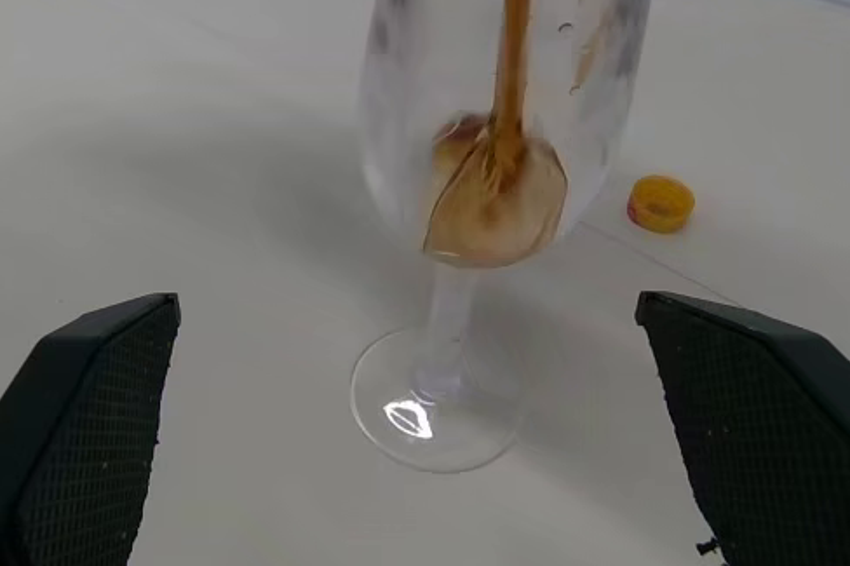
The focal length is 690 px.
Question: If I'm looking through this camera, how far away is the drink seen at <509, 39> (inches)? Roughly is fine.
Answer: Roughly 6 inches.

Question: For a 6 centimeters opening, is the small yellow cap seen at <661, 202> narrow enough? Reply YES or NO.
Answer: YES

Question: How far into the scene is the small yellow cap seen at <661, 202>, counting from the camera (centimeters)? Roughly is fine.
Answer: Maybe 34 centimeters.

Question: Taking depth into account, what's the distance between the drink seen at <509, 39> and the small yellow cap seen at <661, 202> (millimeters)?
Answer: I get 239 millimeters.

